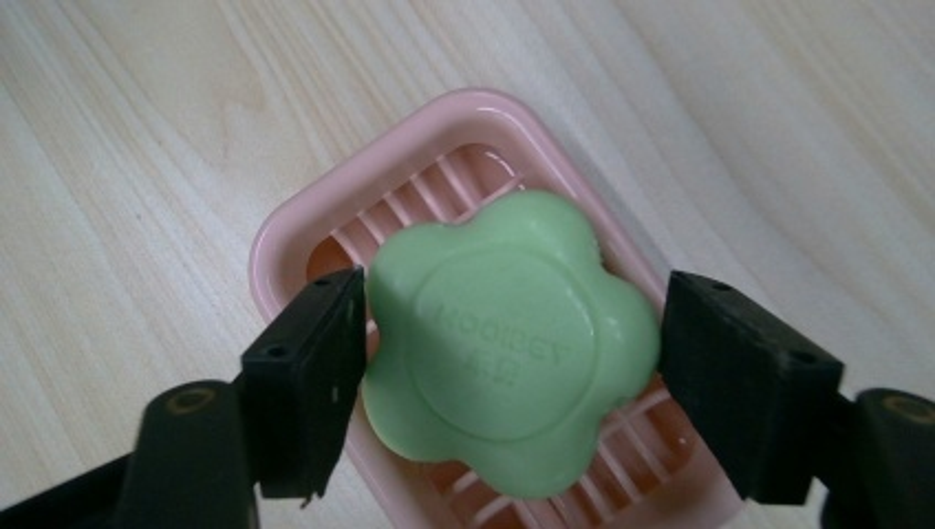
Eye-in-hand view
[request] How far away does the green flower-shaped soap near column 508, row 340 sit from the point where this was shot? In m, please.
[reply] Estimated at 0.10 meters.
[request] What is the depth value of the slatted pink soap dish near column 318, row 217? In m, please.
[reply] Somewhere near 0.12 meters.
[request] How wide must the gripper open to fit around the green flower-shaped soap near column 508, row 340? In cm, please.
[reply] The green flower-shaped soap near column 508, row 340: about 6 centimeters.
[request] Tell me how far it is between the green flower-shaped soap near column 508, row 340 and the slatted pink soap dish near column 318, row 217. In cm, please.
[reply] Roughly 6 centimeters in a straight line.
